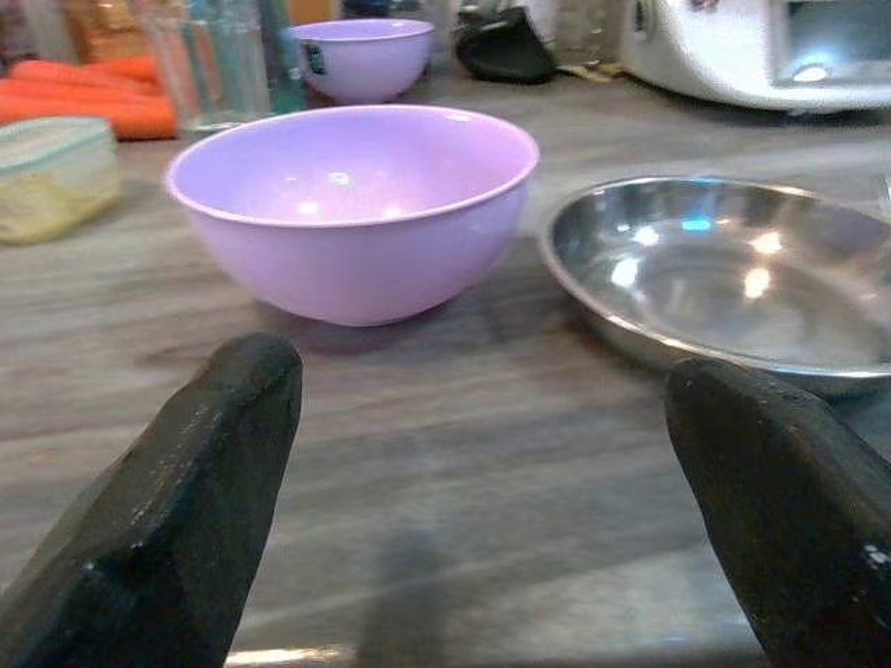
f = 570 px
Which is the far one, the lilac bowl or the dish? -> The lilac bowl is further away.
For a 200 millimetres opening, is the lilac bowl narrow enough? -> Yes.
